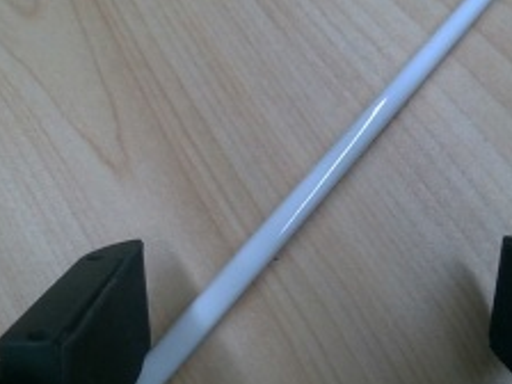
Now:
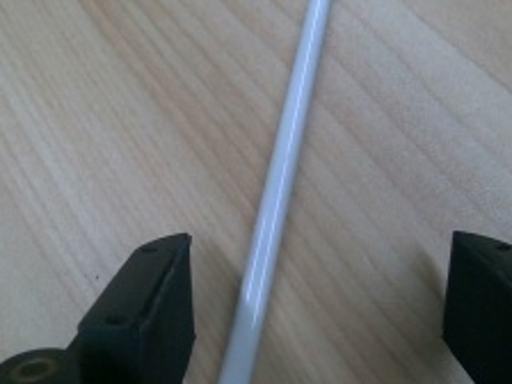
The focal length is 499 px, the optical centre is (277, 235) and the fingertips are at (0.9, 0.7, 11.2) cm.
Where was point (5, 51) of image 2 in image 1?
[180, 37]
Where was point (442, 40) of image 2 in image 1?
out of view
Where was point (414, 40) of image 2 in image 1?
out of view
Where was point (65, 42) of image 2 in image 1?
[239, 31]
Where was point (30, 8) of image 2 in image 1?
out of view
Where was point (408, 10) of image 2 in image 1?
out of view
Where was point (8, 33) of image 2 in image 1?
[183, 21]
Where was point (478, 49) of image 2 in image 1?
out of view
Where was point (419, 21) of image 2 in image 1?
out of view
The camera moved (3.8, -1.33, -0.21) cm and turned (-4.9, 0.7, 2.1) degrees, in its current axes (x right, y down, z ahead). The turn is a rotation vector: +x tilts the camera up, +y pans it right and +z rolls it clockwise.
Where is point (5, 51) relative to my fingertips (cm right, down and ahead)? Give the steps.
In image 1: (180, 37)
Lens distortion: small
With the camera's turn undone = (180, 37) rotated by (4.9, -0.7, -2.1) degrees = (161, -11)
Parallax in x = 161 - 5 = 156 px
Pixels from centre = 161 - 277 = -116 px
Depth = (focal length * move right - pixels from centre * move ahead) / parallax = (499 * 3.8 - (-116) * (-0.21)) / 156 = (1896.2 - 24.36) / 156 = 1871.84 / 156 = 12.0 cm
Right of the camera = (x - centre x) * depth / focal length = (5 - 277) * 12.0 / 499 = -6.5 cm
Down from the camera = (y - centre y) * depth / focal length = (51 - 235) * 12.0 / 499 = -4.4 cm
From the fingertips = (right, down, depth) - fingertips = (-6.5, -4.4, 12.0) - (0.9, 0.7, 11.2) = (-7.4, -5.1, 0.8) cm
If I closed now, would that point be between the fingertips? no
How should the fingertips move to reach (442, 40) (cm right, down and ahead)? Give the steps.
In image 1: out of view, so can't triangulate
Depth by eye ≈ 11.8 cm
Right of the camera = (x - centre x) * depth / focal length = (442 - 277) * 11.8 / 499 = 3.9 cm
Down from the camera = (y - centre y) * depth / focal length = (40 - 235) * 11.8 / 499 = -4.6 cm
From the fingertips = (right, down, depth) - fingertips = (3.9, -4.6, 11.8) - (0.9, 0.7, 11.2) = (3.0, -5.3, 0.6) cm
If I closed now, would that point be between the fingertips? no
